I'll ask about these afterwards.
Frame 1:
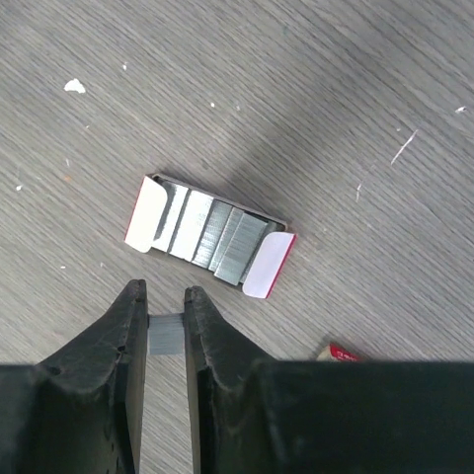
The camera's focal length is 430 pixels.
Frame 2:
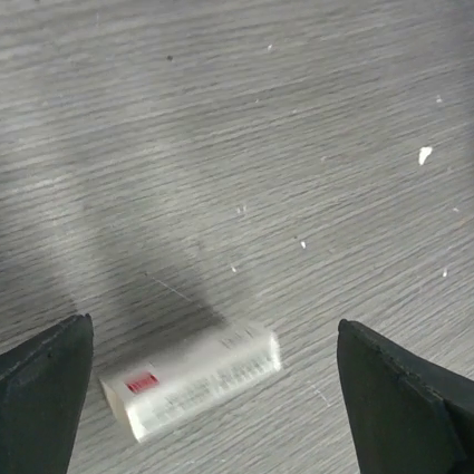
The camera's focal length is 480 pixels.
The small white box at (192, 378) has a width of 2.7 centimeters.
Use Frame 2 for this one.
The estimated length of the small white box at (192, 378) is 6.3 centimeters.
